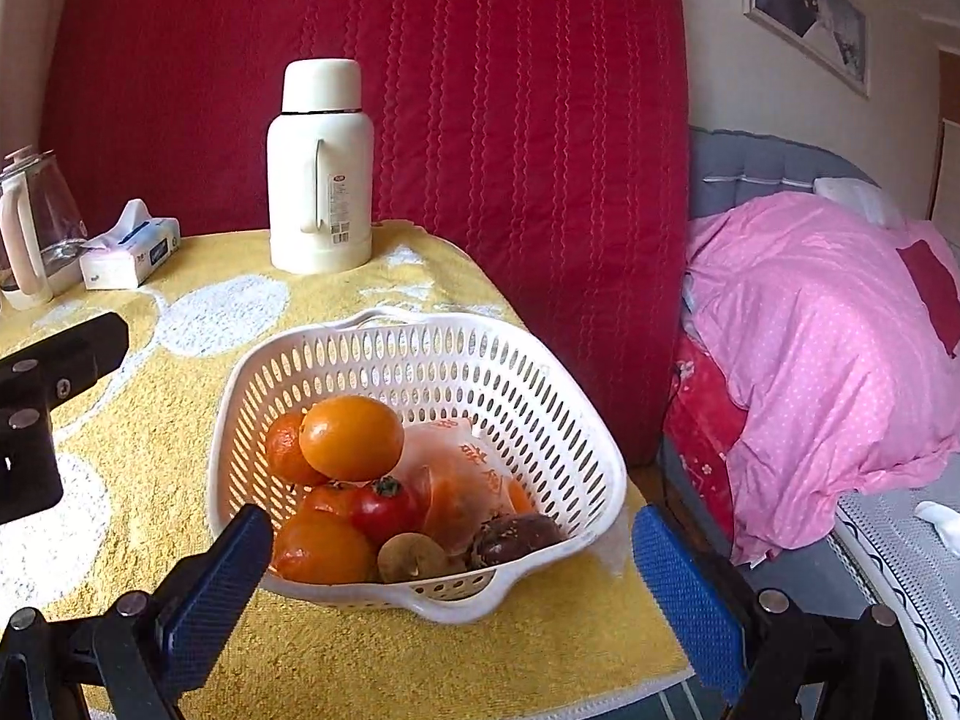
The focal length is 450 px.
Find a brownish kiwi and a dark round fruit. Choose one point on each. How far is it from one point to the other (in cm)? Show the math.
Brownish kiwi: pixel (410, 558), depth ≈ 15.8 cm
Dark round fruit: pixel (512, 536), depth ≈ 16.6 cm
Difference across the image ≈ 3.9 cm
Depth difference = 16.6 - 15.8 = 0.8 cm
Straight-line distance = sqrt(difference across the image^2 + depth difference^2) = sqrt(3.9^2 + 0.8^2) = 4.0 cm
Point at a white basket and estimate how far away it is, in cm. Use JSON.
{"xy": [549, 379], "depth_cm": 23.0}
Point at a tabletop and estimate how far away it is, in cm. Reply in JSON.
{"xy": [337, 664], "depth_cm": 15.9}
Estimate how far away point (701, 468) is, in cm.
102.8
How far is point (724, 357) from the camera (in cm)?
102.5
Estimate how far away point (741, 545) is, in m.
0.809
